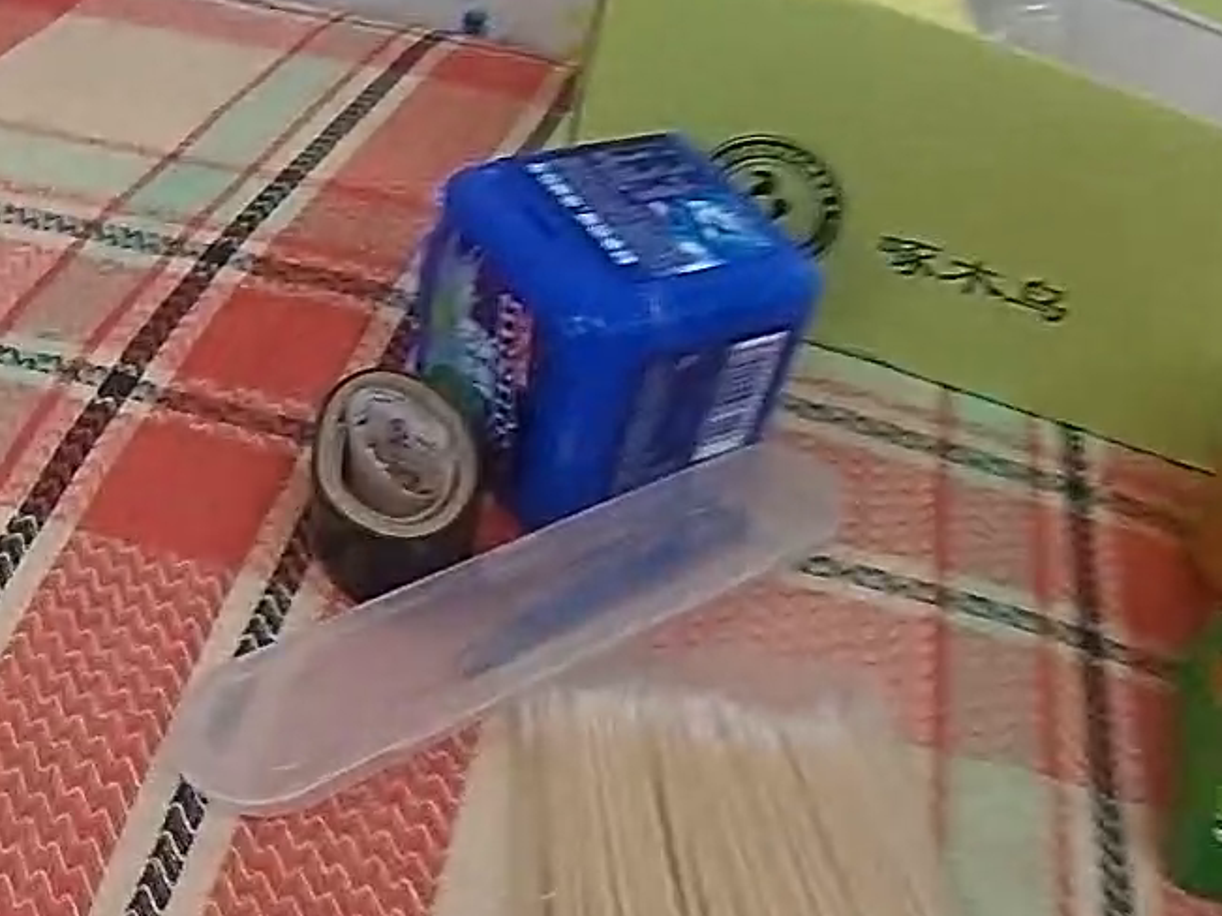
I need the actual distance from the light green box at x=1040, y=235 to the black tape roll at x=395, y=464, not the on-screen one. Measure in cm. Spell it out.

fifteen centimetres

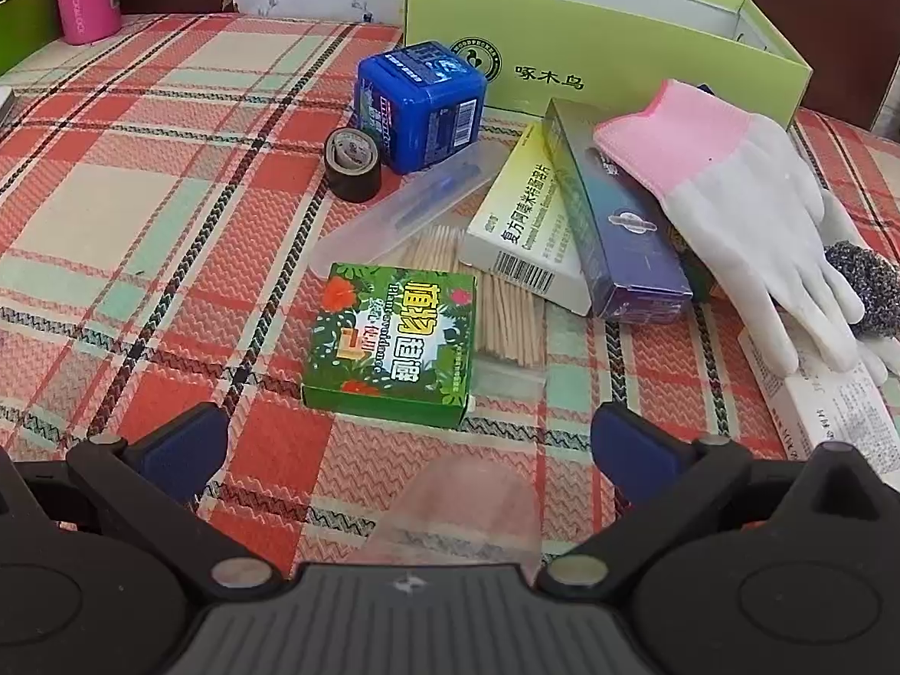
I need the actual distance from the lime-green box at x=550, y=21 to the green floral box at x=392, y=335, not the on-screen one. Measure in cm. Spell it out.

twenty-three centimetres

